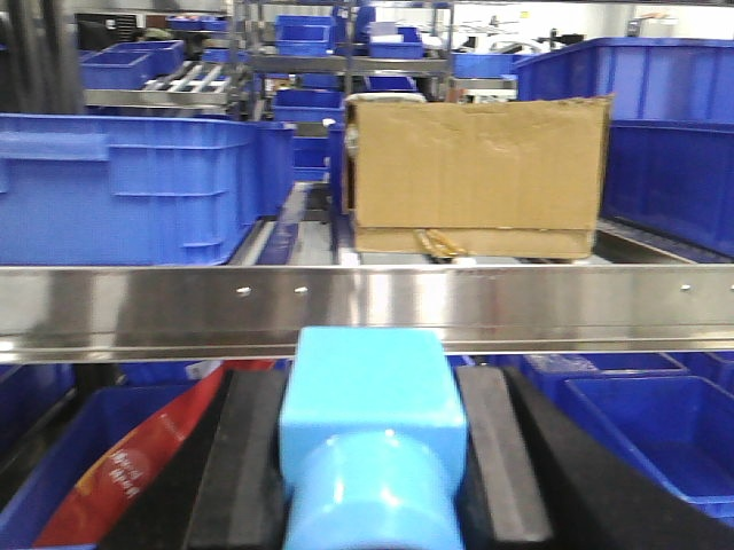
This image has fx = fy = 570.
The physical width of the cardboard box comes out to 18.7 cm.
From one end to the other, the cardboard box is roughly 34.4 cm.
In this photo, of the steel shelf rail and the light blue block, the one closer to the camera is the light blue block.
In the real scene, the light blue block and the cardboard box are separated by 64.0 cm, point to point.
